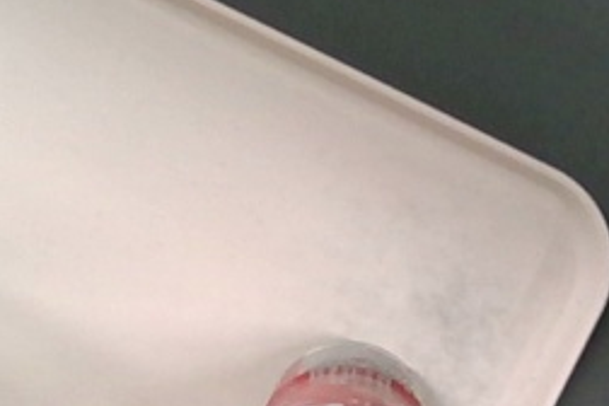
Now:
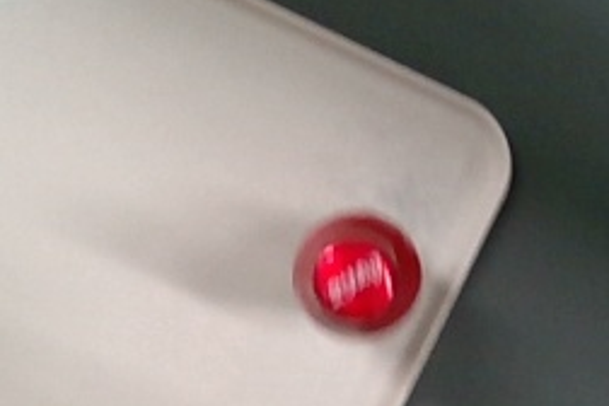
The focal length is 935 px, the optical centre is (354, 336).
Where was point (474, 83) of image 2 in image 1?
[558, 141]
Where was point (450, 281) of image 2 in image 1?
out of view
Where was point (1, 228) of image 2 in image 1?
out of view
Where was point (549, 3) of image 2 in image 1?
out of view
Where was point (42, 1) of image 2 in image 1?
out of view
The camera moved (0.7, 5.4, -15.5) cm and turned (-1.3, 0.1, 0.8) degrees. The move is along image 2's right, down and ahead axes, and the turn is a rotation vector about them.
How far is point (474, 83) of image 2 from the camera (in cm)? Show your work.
Same point in image 1: (558, 141)
Lens distortion: small
Corrected for the turn = (558, 141) rotated by (1.3, -0.1, -0.8) degrees = (554, 116)
Parallax in x = 554 − 474 = 80 px
Pixels from centre = 554 − 354 = 200 px
Depth = (focal length × move right − pixels from centre × move ahead) / parallax = (935 × 0.7 − 200 × (-15.5)) / 80 = (654.5 − (-3100)) / 80 = 3754.5 / 80 = 46.9 cm
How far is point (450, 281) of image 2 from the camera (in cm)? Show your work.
Same point in image 1: out of view, so can't triangulate
Depth by eye ≈ 47.8 cm
